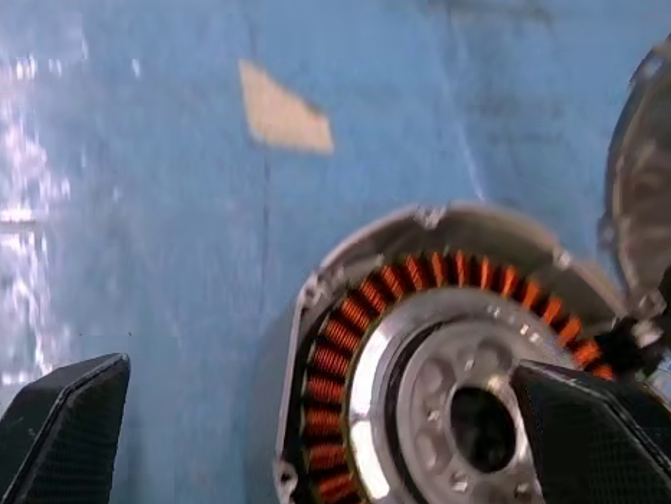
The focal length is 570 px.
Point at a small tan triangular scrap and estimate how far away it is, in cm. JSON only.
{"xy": [284, 118], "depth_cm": 16.9}
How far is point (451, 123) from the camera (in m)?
0.19
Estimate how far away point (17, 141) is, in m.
0.14
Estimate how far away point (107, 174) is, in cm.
14.7
